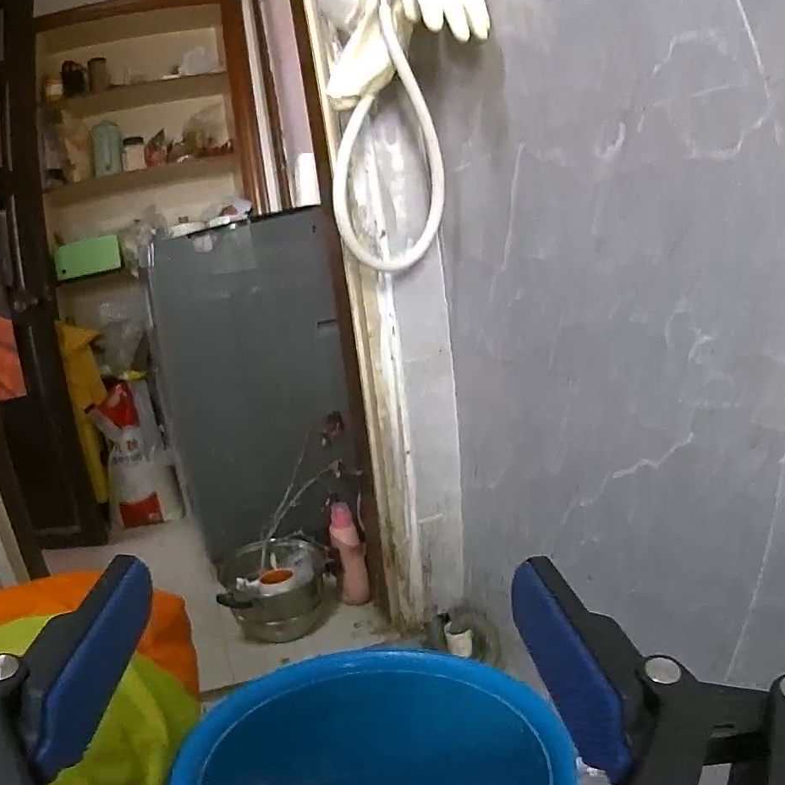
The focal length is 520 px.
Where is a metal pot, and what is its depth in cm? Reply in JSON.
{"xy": [289, 601], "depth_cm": 101.4}
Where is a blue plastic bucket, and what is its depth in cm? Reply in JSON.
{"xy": [322, 754], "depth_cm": 40.2}
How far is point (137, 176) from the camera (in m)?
1.82
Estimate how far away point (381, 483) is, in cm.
93.8
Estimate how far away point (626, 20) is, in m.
0.33
